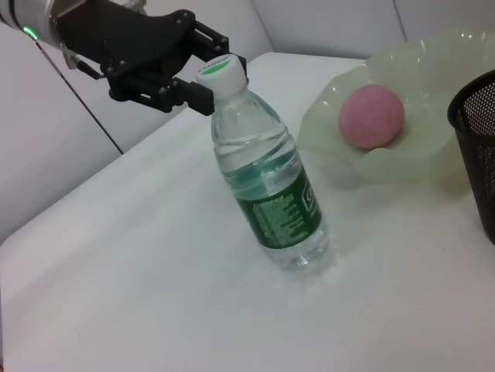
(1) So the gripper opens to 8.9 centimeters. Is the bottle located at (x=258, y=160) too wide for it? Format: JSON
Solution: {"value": false}
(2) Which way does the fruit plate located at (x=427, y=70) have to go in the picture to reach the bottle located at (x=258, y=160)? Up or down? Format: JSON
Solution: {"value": "down"}
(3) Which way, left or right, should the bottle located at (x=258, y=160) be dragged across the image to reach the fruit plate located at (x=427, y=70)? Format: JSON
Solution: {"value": "right"}
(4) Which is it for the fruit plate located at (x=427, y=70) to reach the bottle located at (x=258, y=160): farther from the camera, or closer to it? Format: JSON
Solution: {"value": "closer"}
